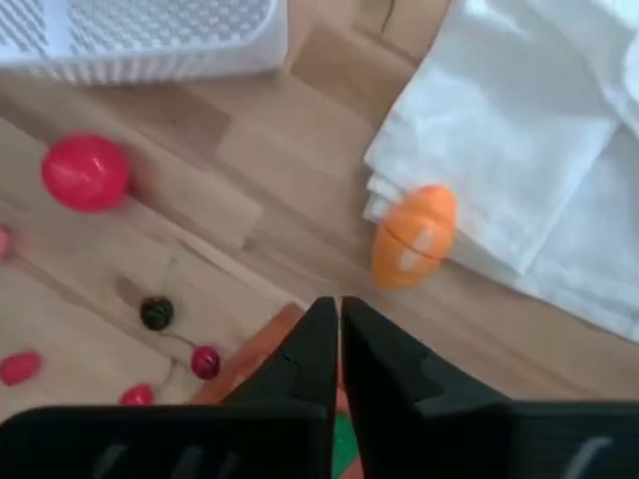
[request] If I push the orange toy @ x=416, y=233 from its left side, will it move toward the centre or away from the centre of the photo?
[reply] Away from the centre
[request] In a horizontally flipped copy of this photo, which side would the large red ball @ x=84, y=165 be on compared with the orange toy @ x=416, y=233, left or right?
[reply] Right
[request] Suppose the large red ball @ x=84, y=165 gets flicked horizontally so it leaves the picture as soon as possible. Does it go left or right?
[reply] Left
